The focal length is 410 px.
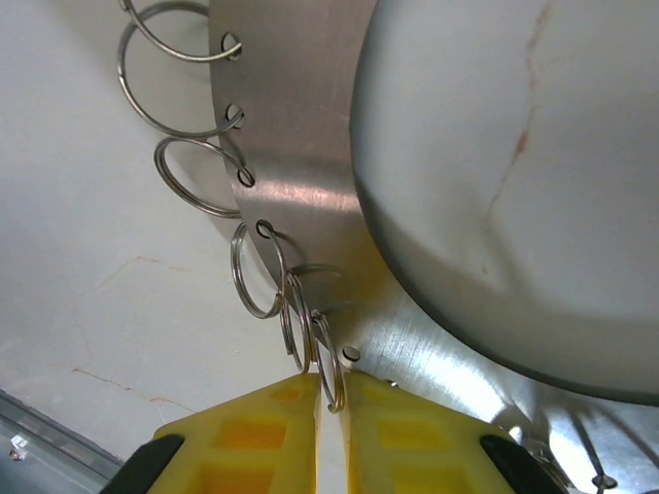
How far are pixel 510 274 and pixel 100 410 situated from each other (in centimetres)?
19.9

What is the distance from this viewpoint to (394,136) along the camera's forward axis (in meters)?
0.07

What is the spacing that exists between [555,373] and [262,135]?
0.07 metres

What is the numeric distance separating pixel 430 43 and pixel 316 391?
65mm

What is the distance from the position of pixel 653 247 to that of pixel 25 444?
1.212 feet

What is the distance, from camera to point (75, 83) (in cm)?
9.4

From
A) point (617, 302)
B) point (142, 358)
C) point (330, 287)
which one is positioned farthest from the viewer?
point (142, 358)

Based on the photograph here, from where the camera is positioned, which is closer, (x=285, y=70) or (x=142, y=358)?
(x=285, y=70)

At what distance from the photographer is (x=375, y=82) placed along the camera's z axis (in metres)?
0.07

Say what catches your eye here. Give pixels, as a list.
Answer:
- keyring (245,176)

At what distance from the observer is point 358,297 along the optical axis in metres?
0.09

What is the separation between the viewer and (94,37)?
0.09 meters

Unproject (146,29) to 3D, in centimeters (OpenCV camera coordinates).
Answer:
(-3.5, -4.2, 7.7)

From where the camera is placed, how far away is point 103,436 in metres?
0.21

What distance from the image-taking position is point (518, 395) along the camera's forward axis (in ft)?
0.27

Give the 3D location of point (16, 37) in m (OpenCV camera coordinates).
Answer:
(-0.073, -0.050, 0.095)

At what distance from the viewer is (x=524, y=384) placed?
3.16 inches

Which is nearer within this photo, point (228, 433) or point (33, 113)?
point (228, 433)
